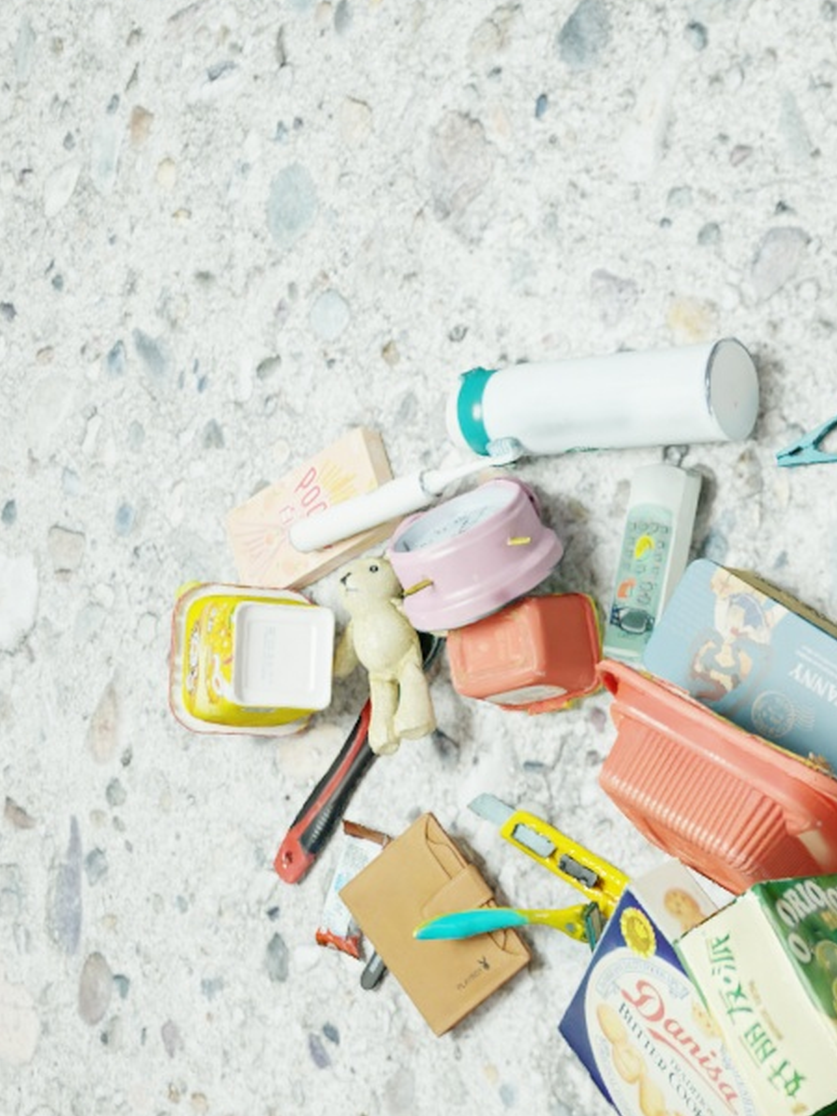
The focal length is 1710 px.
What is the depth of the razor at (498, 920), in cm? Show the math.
Edges: (424, 924), (602, 928)
Physical size across the line of sight ≈ 12.2 cm
Size in the image = √((602 − 424)² + (928 − 924)²) = 178 px
Distance = focal length × physical size ÷ size in the image = 1710 × 12.2 ÷ 178 = 117.2 cm
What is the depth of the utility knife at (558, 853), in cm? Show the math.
Edges: (480, 794), (619, 898)
Physical size across the line of sight ≈ 12.0 cm
Size in the image = √((619 − 480)² + (898 − 794)²) = 174 px
Distance = focal length × physical size ÷ size in the image = 1710 × 12.0 ÷ 174 = 117.9 cm
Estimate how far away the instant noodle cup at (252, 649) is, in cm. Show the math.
Edges: (168, 658), (331, 658)
Physical size across the line of sight ≈ 12.2 cm
Size in the image = 331 − 168 = 163 px
Distance = focal length × physical size ÷ size in the image = 1710 × 12.2 ÷ 163 = 128.0 cm
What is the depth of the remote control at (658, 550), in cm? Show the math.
Edges: (670, 462), (634, 663)
Physical size across the line of sight ≈ 13.7 cm
Size in the image = √((670 − 634)² + (663 − 462)²) = 204 px
Distance = focal length × physical size ÷ size in the image = 1710 × 13.7 ÷ 204 = 114.8 cm
